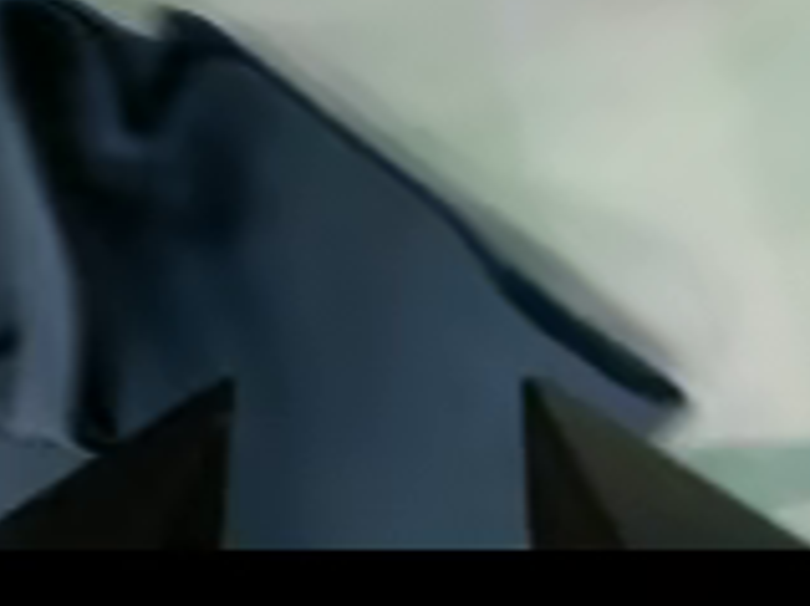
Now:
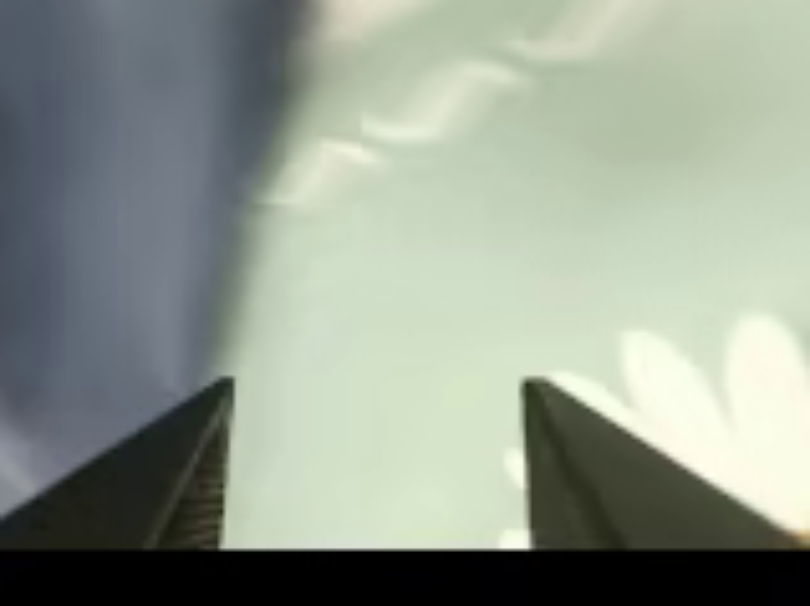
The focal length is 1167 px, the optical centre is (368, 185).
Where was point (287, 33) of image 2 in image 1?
[638, 415]
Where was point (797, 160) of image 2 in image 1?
out of view
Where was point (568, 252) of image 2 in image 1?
out of view
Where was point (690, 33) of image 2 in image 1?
out of view
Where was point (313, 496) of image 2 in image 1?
out of view
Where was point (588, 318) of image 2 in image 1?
out of view
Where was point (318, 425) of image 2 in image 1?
out of view
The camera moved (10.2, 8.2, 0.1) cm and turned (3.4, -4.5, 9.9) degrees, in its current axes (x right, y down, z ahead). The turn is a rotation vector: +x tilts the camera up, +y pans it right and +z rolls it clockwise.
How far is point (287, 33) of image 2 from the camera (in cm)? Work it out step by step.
In image 1: (638, 415)
Lens distortion: small
Without the rotation = (638, 415) rotated by (-3.4, 4.5, -9.9) degrees = (784, 434)
Shift in x = 784 - 287 = 497 px
Pixels from centre = 784 - 368 = 416 px
Depth = (focal length · move right - pixels from centre · move ahead) / shift = (1167 · 10.2 - 416 · 0.1) / 497 = (11903.4 - 41.6) / 497 = 11861.8 / 497 = 23.9 cm
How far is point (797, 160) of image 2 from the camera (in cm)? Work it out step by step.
In image 1: out of view, so can't triangulate
Estimated depth ≈ 19.4 cm
